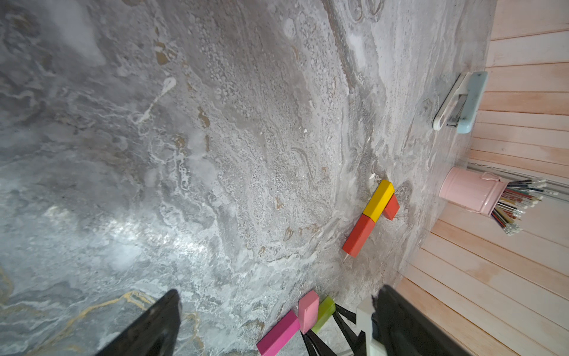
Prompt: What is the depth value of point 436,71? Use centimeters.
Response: 29.1 cm

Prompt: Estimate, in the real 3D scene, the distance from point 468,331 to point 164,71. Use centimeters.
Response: 93.7 cm

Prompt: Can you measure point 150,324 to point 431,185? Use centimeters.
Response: 60.1 cm

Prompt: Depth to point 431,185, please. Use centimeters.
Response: 49.6 cm

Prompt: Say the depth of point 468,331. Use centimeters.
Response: 60.2 cm

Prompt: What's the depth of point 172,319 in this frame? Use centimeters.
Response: 8.2 cm

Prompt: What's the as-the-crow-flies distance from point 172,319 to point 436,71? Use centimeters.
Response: 40.0 cm

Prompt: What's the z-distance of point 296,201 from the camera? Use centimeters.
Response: 20.1 cm

